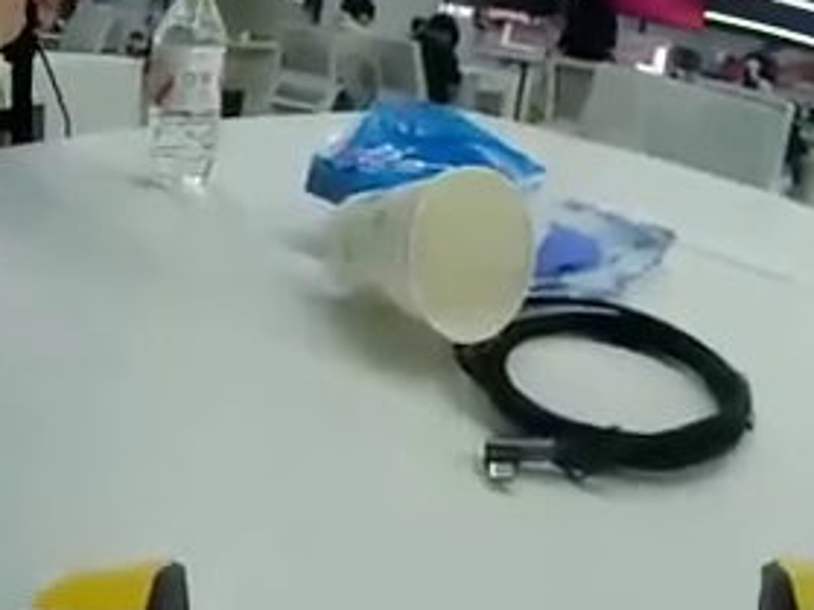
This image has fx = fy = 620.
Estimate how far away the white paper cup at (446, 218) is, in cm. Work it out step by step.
True span ≈ 6.9 cm
Edges: (396, 309), (476, 166)
Apparent span = √((476 - 396)² + (309 - 166)²) = 164 px
Depth = focal length × true span / apparent span = 620 × 6.9 / 164 = 26.1 cm
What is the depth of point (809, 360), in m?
0.35
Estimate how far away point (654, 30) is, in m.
3.34
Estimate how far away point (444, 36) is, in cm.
340.4
